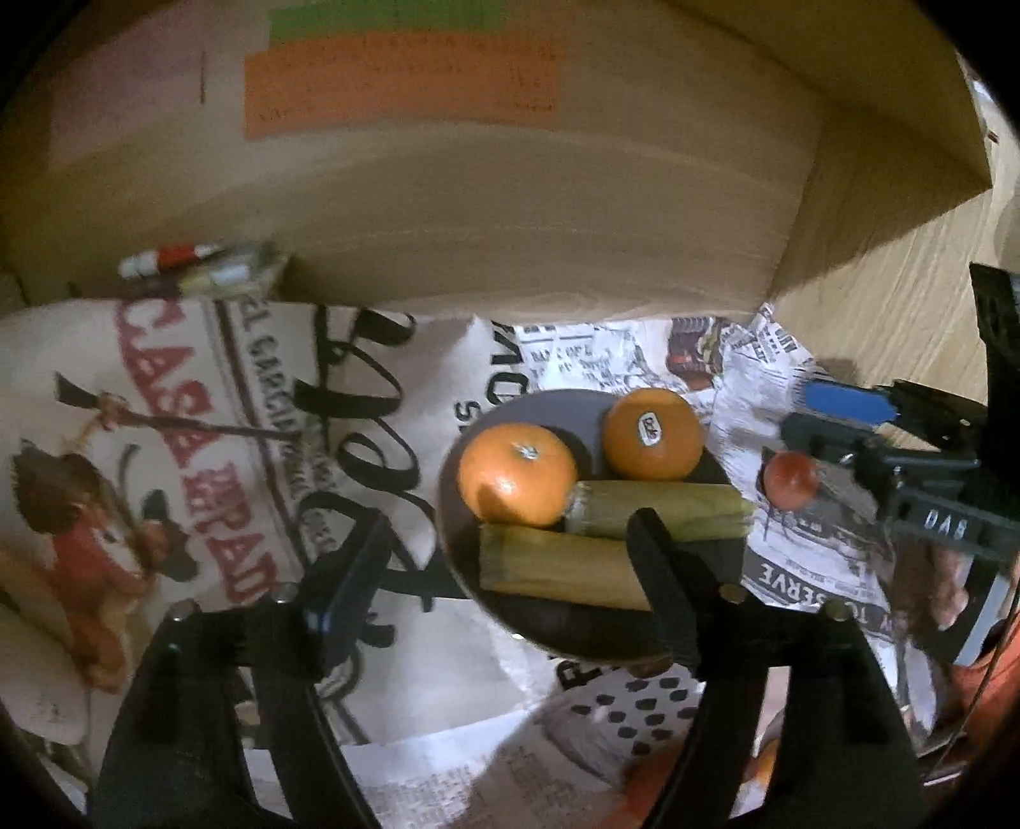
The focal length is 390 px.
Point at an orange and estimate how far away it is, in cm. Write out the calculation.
Location: (517, 476)
Edge pixels: (458, 468), (578, 480)
Apparent size = sqrt((578 - 458)**2 + (480 - 468)**2) = 121 px
Real size ~ 6.3 cm
Depth = focal length * real size / apparent size = 390 * 6.3 / 121 = 20.3 cm
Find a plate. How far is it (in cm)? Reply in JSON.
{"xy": [574, 632], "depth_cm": 16.6}
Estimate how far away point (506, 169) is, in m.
0.234
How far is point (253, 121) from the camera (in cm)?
14.9
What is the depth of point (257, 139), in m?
0.159
